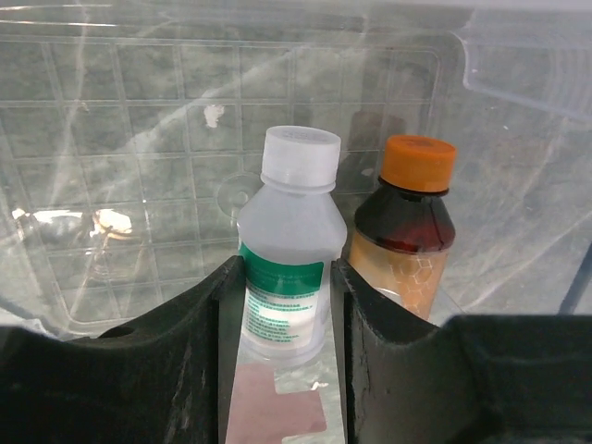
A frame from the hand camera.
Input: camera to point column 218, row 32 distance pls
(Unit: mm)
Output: 136
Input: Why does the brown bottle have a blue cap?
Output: Its cap is orange, not blue.
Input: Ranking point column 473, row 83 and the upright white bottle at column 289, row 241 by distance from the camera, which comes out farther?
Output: point column 473, row 83
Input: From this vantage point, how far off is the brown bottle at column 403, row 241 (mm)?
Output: 150
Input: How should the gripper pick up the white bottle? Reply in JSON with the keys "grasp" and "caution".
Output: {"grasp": "close the fingers around the sides of the body and lift straight up", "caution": "squeeze gently and avoid knocking the neighbouring bottle"}
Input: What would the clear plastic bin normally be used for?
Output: Storing or carrying things.
